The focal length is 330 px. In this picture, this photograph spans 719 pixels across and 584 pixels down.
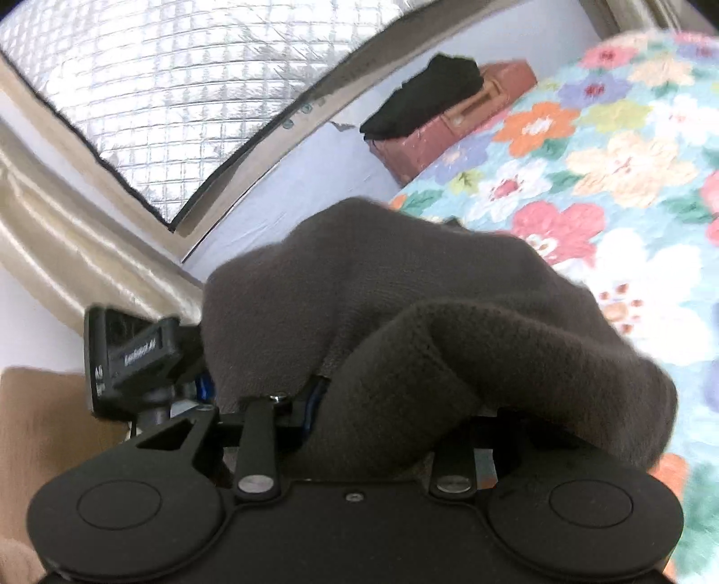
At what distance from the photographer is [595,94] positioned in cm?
37.5

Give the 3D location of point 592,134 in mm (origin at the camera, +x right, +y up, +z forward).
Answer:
(332, 246, 336)

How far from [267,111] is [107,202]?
574 mm

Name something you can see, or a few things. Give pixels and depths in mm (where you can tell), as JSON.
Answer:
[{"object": "red-brown box", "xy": [454, 121], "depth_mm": 612}, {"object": "foil-covered window", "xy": [157, 89]}, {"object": "folded black cloth", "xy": [423, 98], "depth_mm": 624}]

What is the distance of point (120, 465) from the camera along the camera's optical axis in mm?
53

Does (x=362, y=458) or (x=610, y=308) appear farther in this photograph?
(x=610, y=308)

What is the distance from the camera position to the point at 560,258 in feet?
0.938

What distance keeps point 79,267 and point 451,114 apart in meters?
1.071

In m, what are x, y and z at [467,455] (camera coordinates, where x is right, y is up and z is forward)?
(0.024, -0.031, 0.065)

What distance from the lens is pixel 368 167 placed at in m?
0.938

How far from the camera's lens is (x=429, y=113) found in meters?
0.612

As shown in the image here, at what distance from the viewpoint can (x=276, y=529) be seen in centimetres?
4.6

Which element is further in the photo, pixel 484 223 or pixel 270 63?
pixel 270 63

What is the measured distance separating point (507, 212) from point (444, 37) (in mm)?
787

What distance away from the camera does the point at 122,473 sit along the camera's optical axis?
0.051 meters

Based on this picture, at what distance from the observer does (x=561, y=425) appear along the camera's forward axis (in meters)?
0.071

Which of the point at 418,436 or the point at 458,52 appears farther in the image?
the point at 458,52

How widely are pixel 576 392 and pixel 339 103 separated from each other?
0.969 meters
